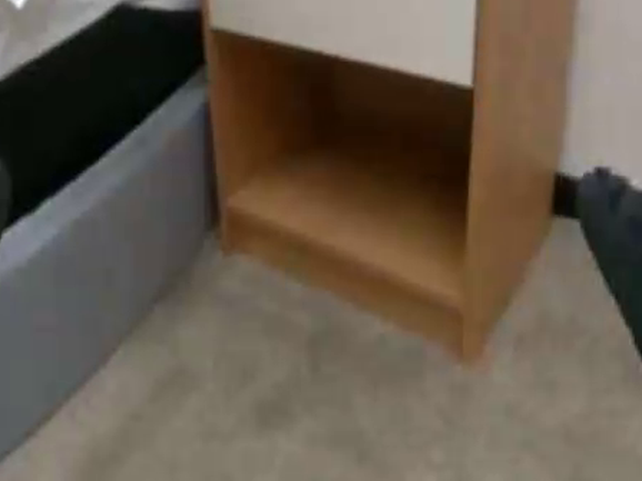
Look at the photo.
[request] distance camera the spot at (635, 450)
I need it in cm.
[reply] ~79.5 cm
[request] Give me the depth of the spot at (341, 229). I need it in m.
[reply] ~0.976 m
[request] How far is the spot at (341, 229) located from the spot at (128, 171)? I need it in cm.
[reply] ~29.9 cm
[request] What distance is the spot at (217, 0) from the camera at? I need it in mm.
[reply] ~894 mm
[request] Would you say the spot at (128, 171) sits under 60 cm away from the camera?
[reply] nope
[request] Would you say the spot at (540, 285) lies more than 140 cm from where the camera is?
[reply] nope
